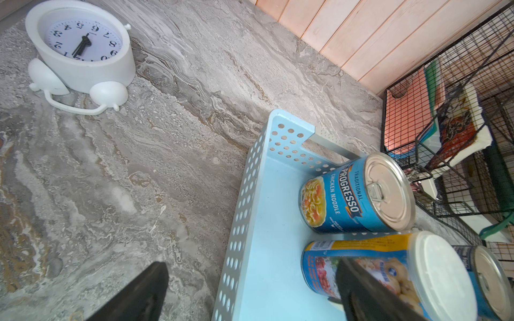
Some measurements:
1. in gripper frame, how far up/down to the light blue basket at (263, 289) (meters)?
Down by 0.135 meters.
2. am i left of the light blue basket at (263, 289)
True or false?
True.
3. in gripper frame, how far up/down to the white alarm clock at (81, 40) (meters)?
Up by 0.112 meters.
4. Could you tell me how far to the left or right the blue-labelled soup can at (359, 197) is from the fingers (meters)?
Right by 0.113 meters.
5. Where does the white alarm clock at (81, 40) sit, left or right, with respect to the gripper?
Left.
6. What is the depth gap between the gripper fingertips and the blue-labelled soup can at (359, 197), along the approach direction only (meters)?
0.092 meters.
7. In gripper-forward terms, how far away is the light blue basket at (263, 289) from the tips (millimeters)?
66 millimeters.
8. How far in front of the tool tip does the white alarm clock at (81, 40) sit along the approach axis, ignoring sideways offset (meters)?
0.173 meters.
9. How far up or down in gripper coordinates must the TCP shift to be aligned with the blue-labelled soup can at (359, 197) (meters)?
Down by 0.028 meters.
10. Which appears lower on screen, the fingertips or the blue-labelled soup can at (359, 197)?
The fingertips.
